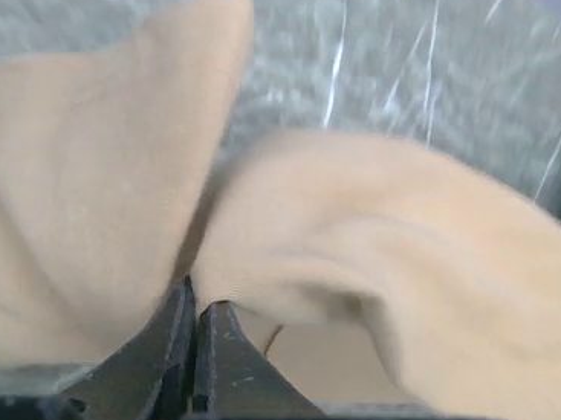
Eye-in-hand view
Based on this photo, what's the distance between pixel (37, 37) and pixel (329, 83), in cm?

22.8 centimeters

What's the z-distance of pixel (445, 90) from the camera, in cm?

56.0 centimeters

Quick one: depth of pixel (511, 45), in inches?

24.1 inches

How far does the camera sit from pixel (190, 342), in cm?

10.7 centimeters

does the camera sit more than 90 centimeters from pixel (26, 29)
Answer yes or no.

no

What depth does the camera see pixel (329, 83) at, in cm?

49.1 centimeters

